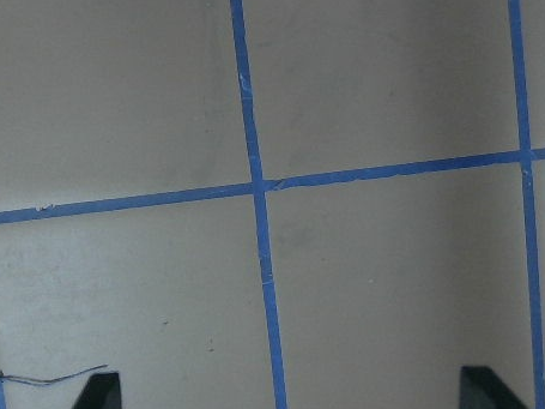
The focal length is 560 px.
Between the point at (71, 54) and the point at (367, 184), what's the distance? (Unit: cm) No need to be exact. 28 centimeters
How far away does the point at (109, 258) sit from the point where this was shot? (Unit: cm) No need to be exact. 48 centimeters
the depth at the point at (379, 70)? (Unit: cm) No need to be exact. 48 centimeters
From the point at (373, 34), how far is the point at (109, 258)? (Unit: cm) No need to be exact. 30 centimeters
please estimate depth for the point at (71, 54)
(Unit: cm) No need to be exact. 46 centimeters
